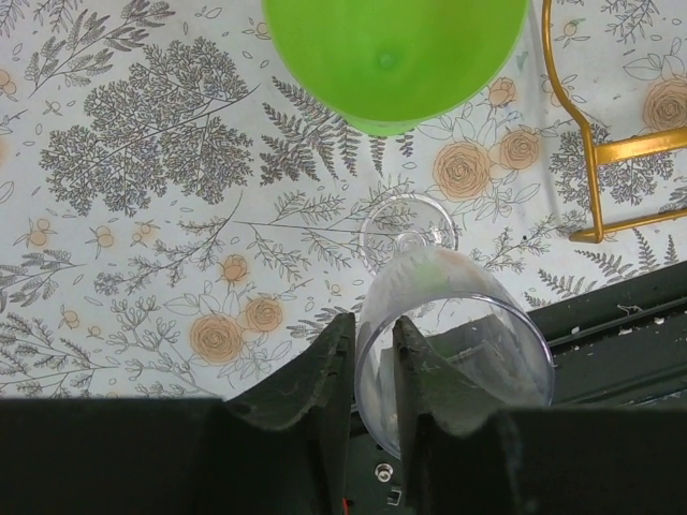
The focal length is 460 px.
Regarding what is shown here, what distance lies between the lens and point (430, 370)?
0.304ft

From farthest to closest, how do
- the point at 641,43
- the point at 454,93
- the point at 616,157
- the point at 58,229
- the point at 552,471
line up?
1. the point at 58,229
2. the point at 641,43
3. the point at 616,157
4. the point at 454,93
5. the point at 552,471

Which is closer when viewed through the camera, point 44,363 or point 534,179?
point 534,179

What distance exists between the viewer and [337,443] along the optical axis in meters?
0.09

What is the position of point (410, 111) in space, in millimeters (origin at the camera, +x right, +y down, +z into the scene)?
(23, -50, 156)

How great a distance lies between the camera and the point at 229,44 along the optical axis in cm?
30.5

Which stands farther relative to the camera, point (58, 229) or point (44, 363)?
point (44, 363)

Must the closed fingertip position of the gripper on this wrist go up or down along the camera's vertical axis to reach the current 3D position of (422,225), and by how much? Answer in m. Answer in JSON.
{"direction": "up", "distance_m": 0.042}

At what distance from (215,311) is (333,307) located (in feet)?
0.28

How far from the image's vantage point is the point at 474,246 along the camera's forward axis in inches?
12.69

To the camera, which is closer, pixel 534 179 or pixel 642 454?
pixel 642 454

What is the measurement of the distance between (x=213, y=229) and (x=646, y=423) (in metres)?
0.32

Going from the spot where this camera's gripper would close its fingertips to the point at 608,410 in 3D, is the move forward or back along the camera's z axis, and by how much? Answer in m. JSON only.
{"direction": "back", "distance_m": 0.117}

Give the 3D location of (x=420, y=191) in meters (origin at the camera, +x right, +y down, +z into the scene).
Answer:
(0.054, -0.046, 0.317)

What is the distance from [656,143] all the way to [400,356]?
242 millimetres

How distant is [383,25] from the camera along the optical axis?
8.56 inches

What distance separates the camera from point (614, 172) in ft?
1.00

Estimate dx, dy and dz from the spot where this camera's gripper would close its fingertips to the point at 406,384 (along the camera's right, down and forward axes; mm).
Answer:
(3, 5, -59)

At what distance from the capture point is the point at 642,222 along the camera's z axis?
12.01 inches

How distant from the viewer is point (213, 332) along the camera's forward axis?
0.35 metres

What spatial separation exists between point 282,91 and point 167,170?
0.313 ft

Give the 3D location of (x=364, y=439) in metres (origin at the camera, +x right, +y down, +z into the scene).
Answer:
(0.017, 0.141, 0.356)

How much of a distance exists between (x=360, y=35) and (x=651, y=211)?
0.24m

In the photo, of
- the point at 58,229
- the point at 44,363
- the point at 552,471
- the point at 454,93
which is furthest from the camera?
the point at 44,363

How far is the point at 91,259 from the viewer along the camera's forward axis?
0.34 m

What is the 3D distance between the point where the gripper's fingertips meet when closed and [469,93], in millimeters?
79

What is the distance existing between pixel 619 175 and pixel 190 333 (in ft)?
1.07
